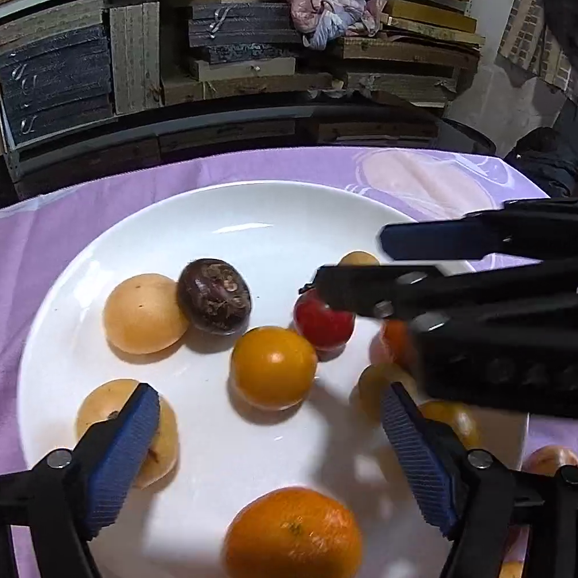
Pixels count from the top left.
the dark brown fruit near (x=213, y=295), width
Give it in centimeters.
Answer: My estimate is 3.7cm.
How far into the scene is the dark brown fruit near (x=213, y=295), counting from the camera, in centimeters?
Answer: Roughly 16.6cm.
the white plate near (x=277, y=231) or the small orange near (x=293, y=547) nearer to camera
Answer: The small orange.
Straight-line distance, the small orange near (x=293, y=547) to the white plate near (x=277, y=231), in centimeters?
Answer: I'd say 19.4cm.
